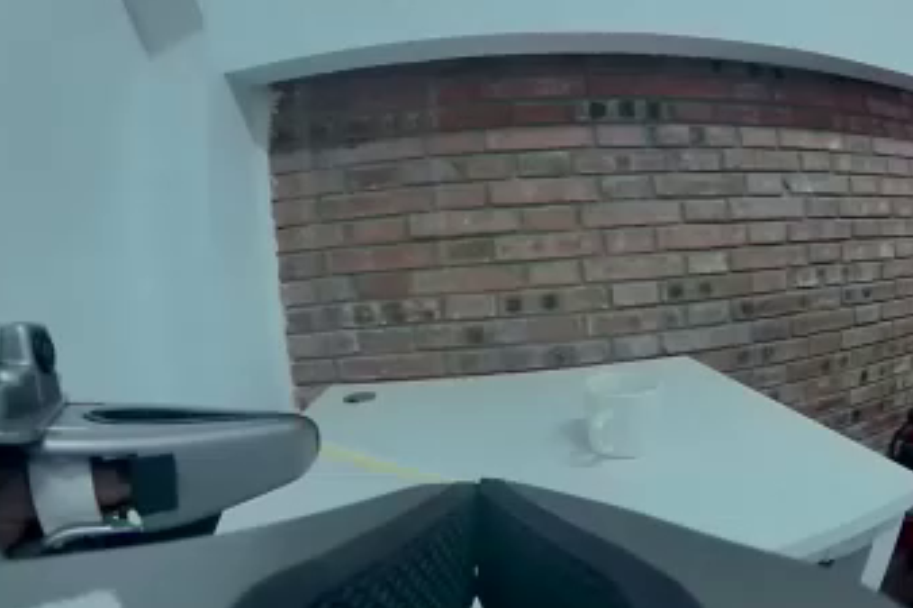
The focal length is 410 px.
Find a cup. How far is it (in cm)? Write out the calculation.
Location: (625, 403)
Edge pixels: (587, 414), (655, 414)
Size in pixels = 655 − 587 = 68 px
True size ≈ 8.2 cm
Depth = focal length × true size / size in pixels = 410 × 8.2 / 68 = 49.4 cm
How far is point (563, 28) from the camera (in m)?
0.676
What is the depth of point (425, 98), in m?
0.825
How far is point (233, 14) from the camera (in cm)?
64.4
